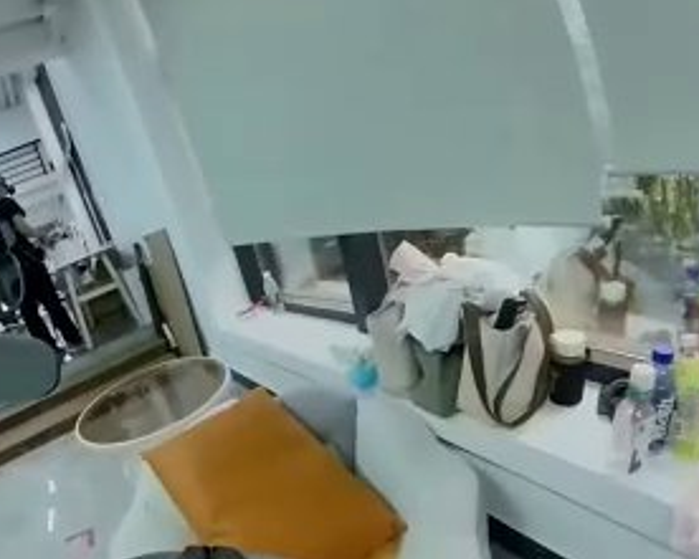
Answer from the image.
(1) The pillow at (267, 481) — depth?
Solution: 75.9 cm
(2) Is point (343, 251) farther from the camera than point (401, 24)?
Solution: yes
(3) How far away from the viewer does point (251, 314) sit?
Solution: 200.5 cm
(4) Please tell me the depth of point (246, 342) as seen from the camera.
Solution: 177.2 cm
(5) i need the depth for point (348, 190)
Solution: 123.6 cm
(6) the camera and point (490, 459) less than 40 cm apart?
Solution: no
